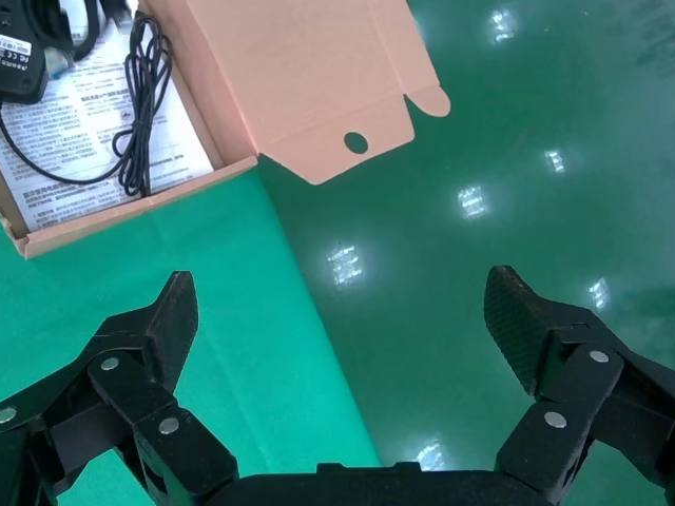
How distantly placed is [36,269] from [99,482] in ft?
0.51

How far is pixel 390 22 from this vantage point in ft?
1.41

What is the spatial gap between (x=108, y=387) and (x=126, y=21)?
365 mm

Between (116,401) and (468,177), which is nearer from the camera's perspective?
(116,401)

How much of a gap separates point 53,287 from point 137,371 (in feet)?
0.89

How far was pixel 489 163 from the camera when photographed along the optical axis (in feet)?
2.12

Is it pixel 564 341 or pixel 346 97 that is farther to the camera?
pixel 346 97

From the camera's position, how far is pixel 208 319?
377 millimetres

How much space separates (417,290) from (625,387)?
1.403 ft

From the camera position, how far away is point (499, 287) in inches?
5.65

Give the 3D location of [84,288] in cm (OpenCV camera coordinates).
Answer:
(-18.5, 2.6, 32.5)

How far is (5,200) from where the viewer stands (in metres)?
0.30

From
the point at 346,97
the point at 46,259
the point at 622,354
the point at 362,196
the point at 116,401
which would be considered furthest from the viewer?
the point at 362,196

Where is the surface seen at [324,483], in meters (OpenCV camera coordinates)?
(-0.002, 0.034, 0.068)

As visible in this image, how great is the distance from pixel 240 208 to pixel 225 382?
0.15 m

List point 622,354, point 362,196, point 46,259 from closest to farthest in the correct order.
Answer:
point 622,354 → point 46,259 → point 362,196

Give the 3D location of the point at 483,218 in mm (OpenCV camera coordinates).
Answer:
(192, -45, 621)

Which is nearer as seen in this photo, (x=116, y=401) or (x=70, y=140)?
(x=116, y=401)

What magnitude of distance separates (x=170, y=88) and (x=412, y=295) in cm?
32.6

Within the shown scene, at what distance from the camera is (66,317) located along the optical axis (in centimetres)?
31.5

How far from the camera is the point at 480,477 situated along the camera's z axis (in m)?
0.07

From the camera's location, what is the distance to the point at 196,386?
36.3 centimetres

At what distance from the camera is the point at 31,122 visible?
1.041 feet
